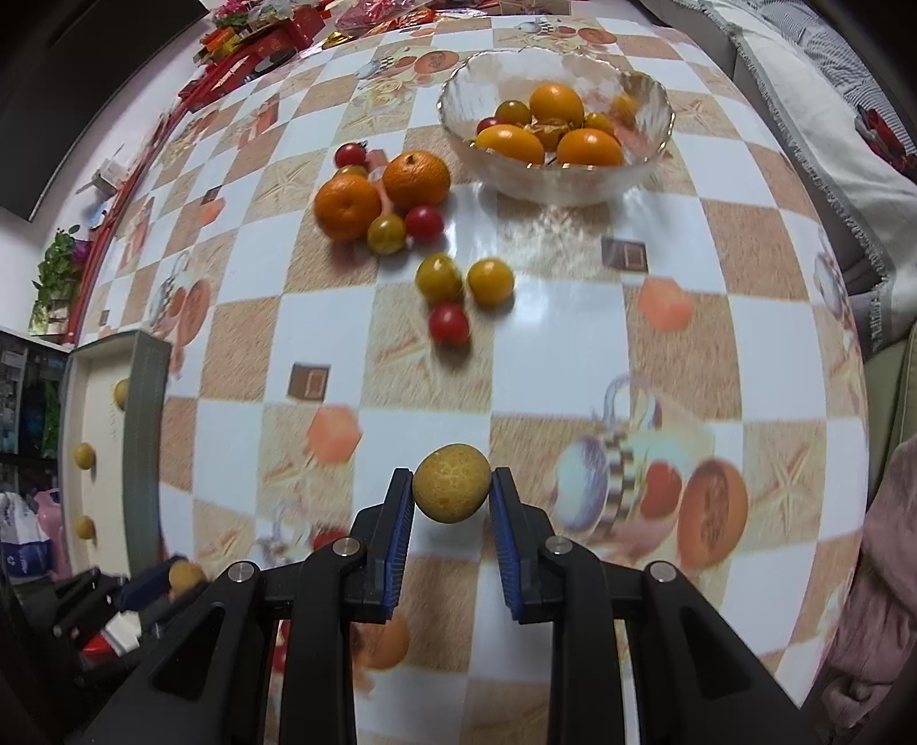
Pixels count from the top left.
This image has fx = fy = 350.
Between the red cherry tomato at (450, 329) and the pale round fruit at (453, 477), the more distant from the lens is the red cherry tomato.
Width-wise, the red cherry tomato at (450, 329) comes in at 17 millimetres.
The real width of the pale round fruit at (453, 477) is roughly 24 millimetres.
